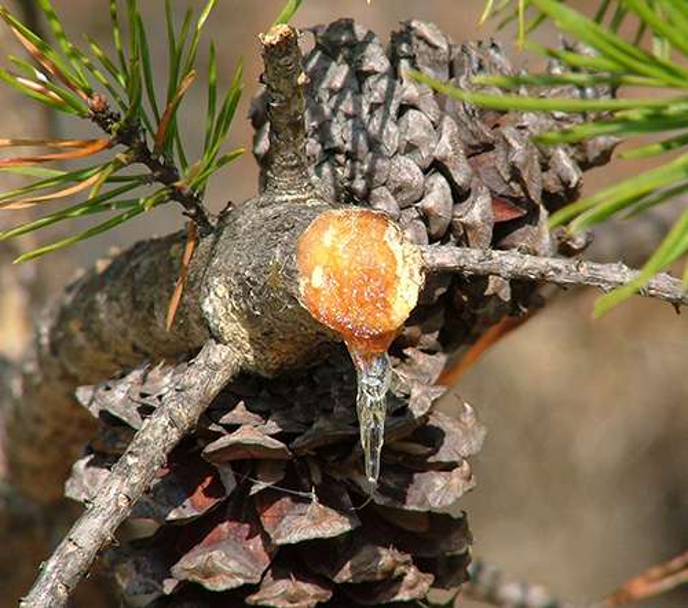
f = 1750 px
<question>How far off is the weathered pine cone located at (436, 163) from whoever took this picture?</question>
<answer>25.4 cm</answer>
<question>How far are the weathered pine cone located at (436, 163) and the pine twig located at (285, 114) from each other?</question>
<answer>2.8 cm</answer>
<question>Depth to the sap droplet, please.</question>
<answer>22.3 cm</answer>
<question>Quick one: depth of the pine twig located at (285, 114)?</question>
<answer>23.6 cm</answer>
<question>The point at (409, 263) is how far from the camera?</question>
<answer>21.9 cm</answer>
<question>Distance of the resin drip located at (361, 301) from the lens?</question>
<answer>21.6 cm</answer>
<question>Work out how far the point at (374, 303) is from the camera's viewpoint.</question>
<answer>21.6 cm</answer>
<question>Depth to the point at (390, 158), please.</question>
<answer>25.3 cm</answer>
